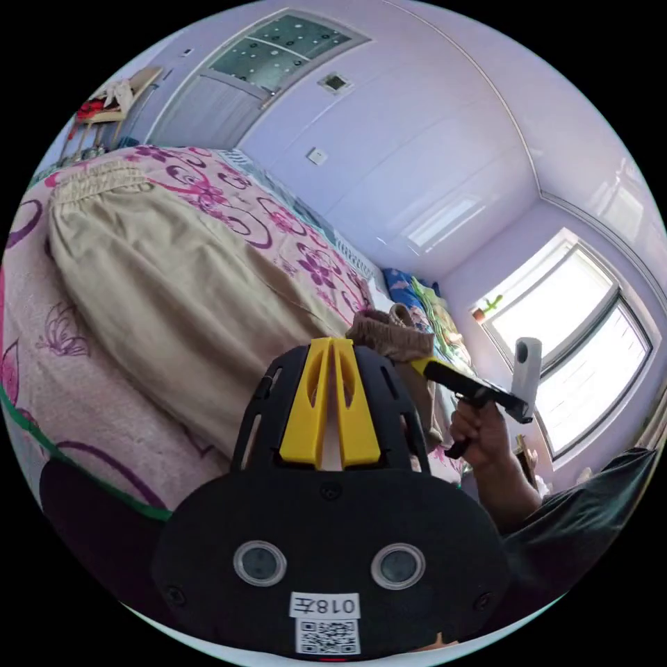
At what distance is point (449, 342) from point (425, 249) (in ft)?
3.867

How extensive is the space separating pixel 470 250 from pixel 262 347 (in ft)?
8.627

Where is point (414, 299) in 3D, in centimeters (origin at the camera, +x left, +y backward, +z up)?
(-65.9, -153.4, 33.7)

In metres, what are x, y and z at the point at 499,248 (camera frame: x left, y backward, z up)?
(-1.958, -1.686, 1.087)

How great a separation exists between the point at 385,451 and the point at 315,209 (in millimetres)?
1911

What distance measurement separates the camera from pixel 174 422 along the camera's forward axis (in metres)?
0.150

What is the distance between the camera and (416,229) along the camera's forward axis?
1.735m

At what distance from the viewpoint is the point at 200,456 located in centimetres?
15.4

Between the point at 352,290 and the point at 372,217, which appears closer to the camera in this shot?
the point at 352,290

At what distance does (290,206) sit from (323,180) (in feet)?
2.009

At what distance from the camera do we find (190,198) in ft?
1.142

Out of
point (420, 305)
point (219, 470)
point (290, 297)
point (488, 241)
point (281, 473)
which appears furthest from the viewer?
point (488, 241)

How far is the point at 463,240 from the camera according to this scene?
1.814 metres

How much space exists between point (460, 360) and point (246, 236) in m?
1.553

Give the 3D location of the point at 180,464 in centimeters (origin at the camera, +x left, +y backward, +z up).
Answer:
(15.6, -13.4, -12.6)

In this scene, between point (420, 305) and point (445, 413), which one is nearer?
point (445, 413)

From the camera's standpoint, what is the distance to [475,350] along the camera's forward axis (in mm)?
1617

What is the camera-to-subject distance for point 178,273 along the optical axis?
0.674 ft

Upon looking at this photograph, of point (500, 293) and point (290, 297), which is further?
point (500, 293)

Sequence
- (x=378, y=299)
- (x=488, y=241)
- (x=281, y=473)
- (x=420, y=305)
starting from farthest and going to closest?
(x=488, y=241)
(x=420, y=305)
(x=378, y=299)
(x=281, y=473)

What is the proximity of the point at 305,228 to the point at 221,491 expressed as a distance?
1.113m

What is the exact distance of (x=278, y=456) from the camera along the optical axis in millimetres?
63

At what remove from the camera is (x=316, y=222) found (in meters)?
1.236
